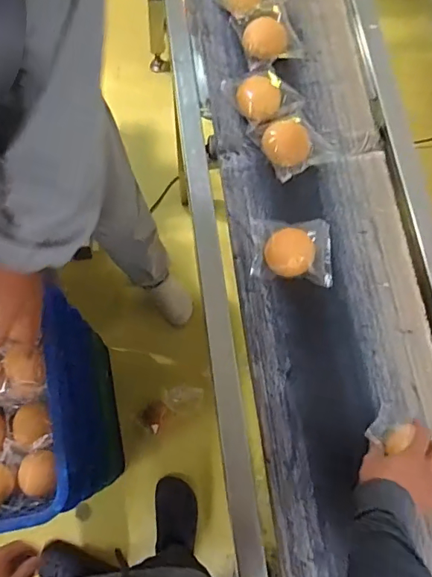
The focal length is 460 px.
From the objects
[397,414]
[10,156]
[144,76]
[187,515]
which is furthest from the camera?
[144,76]

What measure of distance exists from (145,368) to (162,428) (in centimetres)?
18.6

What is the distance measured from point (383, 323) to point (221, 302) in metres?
0.264

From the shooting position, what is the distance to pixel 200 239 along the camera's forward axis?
79.2cm

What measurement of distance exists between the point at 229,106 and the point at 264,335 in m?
0.430

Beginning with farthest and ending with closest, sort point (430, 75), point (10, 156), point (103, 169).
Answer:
point (430, 75) > point (103, 169) > point (10, 156)

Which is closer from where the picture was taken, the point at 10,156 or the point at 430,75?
the point at 10,156

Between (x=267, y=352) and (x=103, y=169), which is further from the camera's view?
(x=267, y=352)

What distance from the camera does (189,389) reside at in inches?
53.49

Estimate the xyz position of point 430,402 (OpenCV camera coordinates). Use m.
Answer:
(0.328, 0.176, 0.717)

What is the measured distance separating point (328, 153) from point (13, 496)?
31.68 inches

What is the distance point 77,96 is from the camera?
453mm

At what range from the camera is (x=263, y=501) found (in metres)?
0.662

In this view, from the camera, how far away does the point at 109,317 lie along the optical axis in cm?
141.1

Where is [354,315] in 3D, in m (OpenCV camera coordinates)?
(0.222, 0.045, 0.755)

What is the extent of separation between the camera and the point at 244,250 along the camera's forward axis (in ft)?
2.585

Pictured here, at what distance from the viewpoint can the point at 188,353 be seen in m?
1.387

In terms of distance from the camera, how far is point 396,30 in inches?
78.33

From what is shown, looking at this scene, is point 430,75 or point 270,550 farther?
point 430,75

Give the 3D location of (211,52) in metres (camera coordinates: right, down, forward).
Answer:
(-0.011, -0.458, 0.905)

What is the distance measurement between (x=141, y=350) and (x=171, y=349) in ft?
0.317

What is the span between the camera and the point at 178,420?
4.415ft

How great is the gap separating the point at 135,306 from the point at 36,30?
1.081 meters
